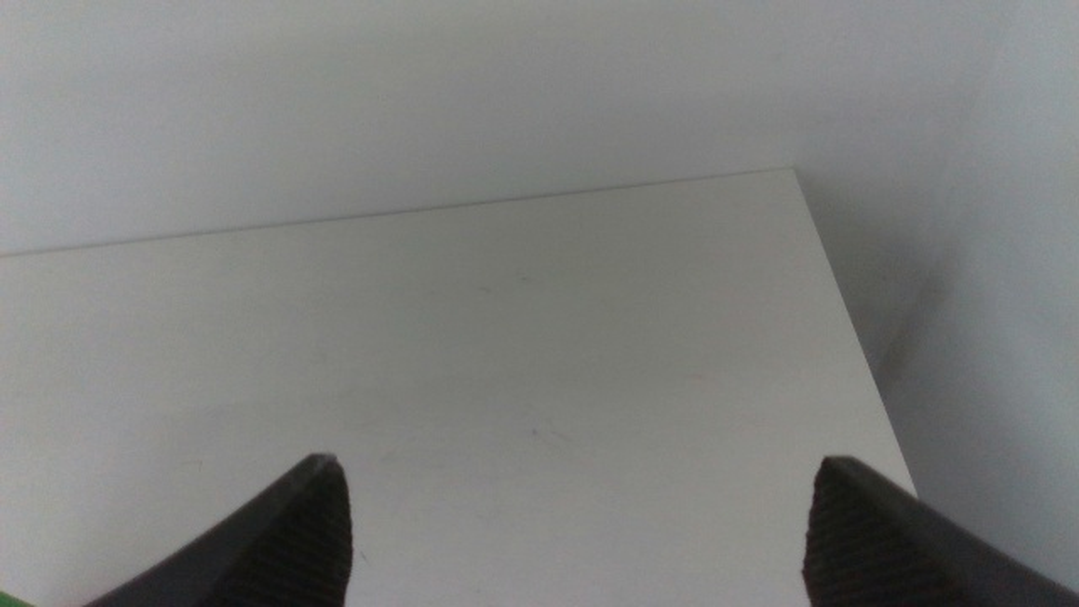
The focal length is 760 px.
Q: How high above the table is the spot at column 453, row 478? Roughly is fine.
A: 0 in
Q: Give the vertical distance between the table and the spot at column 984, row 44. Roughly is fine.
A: 4 in
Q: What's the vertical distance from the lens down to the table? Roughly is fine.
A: 19 in
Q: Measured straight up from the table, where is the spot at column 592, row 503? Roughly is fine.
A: 0 in
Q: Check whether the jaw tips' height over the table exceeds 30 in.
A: no
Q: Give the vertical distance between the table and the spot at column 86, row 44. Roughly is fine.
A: 7 in
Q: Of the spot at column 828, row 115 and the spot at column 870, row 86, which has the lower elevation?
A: the spot at column 828, row 115
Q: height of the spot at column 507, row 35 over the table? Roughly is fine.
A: 6 in
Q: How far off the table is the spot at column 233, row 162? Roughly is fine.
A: 3 in
